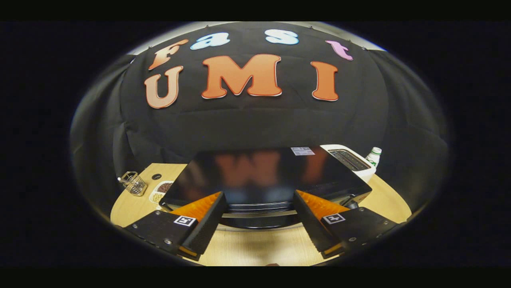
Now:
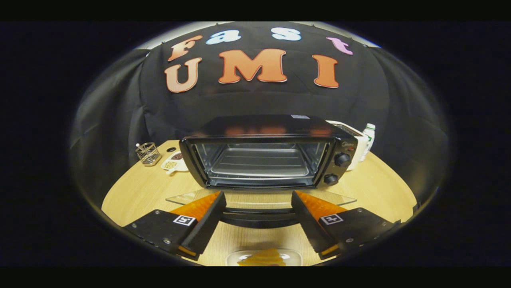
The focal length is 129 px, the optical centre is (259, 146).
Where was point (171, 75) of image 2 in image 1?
[151, 87]
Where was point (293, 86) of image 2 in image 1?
[288, 100]
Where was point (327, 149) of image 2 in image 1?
hidden
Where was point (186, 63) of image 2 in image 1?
[166, 72]
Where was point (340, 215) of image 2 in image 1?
on the gripper
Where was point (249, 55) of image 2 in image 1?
[237, 62]
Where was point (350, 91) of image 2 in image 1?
[349, 103]
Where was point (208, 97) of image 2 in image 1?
[191, 114]
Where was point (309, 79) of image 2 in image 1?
[306, 90]
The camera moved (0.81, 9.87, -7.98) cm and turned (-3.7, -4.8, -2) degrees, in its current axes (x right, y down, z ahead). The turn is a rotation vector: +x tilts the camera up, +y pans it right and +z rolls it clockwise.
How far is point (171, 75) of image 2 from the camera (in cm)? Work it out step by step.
Match in image 1: (151, 87)
Lens distortion: too large to triangulate
Estimated depth ≈ 55.9 cm
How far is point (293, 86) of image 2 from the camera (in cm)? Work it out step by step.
Match in image 1: (288, 100)
Lens distortion: too large to triangulate
Estimated depth ≈ 60.4 cm
